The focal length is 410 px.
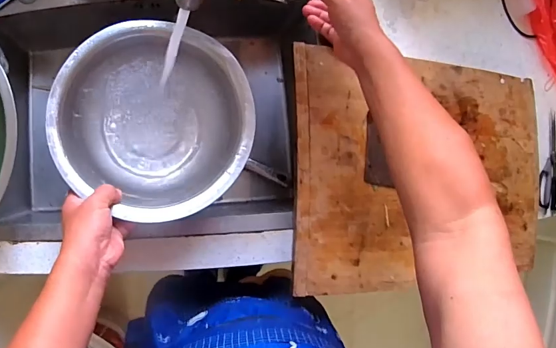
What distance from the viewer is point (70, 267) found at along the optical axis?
390 millimetres

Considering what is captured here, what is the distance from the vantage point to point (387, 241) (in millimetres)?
644

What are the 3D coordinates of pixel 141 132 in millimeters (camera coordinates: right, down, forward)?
(-188, -58, 546)

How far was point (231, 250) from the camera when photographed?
614mm

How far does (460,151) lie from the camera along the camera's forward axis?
359 mm

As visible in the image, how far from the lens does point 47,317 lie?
1.172 ft

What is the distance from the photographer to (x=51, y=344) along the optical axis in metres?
0.349

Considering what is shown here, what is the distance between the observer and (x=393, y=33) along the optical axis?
2.267 ft

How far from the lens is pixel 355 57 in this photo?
456mm

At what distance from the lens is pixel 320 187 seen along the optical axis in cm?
62.0
